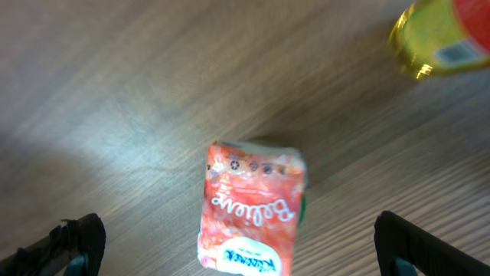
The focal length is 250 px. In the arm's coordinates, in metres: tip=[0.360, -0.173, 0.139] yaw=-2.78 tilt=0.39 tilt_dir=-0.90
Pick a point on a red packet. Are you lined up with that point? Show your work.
Red packet: pixel (249, 207)
Going straight down, the gripper lands at: (252, 197)
Gap right in the picture ≈ -0.002 m
Gap up in the picture ≈ -0.006 m
Picture right, in the arm's axes = (cos(yaw), sin(yaw)) = (cos(-2.78), sin(-2.78)) = (-0.935, -0.354)
Picture up, in the arm's axes = (-sin(yaw), cos(yaw)) = (0.354, -0.935)
Move = gap right × picture right + gap up × picture up = -0.002 × (-0.935, -0.354) + (-0.006) × (0.354, -0.935) = (0.000, 0.006) m
Goal = tip + move = (0.360, -0.173) + (0.000, 0.006) = (0.360, -0.167) m
Distance to move = √(0.000² + 0.006²) = 0.006 m
Lined up (within 0.02 m)? 0.006 < 0.02, so yes
